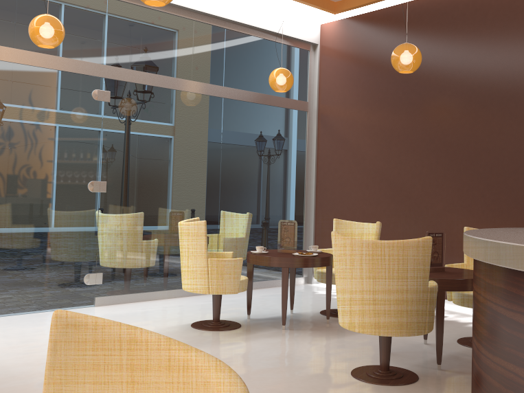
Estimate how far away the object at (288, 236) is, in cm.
622.7
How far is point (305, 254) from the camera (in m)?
5.985
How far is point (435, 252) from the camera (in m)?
4.949
